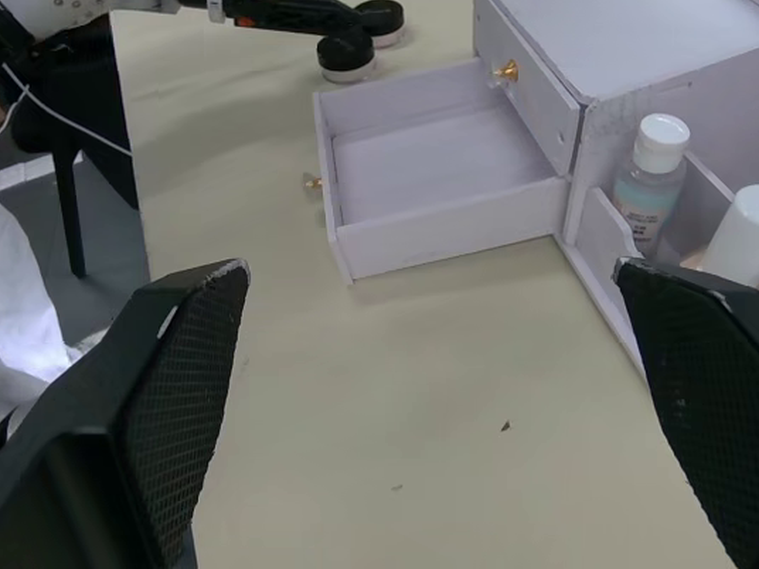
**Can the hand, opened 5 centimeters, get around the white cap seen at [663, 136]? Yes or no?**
Yes

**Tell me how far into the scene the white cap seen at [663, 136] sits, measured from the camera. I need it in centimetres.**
Around 25.3 centimeters.

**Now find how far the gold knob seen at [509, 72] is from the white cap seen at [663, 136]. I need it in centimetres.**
~11.2 centimeters

